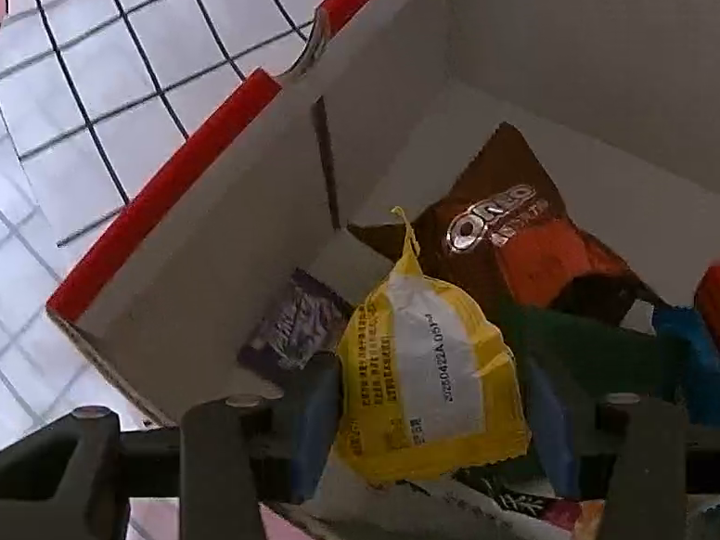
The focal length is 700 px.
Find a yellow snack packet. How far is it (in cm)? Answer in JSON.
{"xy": [431, 389], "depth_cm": 13.6}
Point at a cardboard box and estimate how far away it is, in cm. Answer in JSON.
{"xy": [705, 113], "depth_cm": 26.7}
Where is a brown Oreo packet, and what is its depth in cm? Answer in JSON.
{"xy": [504, 238], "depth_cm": 22.0}
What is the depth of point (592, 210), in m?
0.28
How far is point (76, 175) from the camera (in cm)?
27.9
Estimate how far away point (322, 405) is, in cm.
11.6
